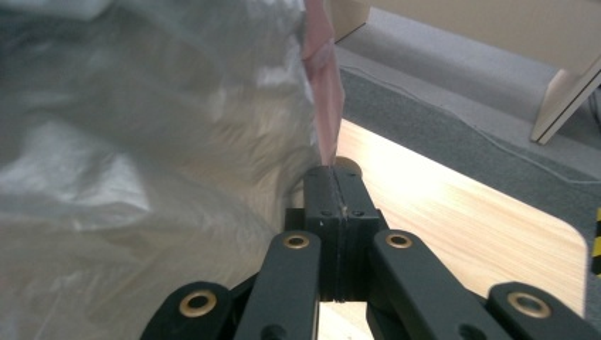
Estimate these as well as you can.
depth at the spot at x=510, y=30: 117 centimetres
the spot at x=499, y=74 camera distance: 170 centimetres
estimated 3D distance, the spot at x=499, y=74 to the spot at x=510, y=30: 62 centimetres
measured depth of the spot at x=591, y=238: 104 centimetres
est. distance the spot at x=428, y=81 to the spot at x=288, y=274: 176 centimetres
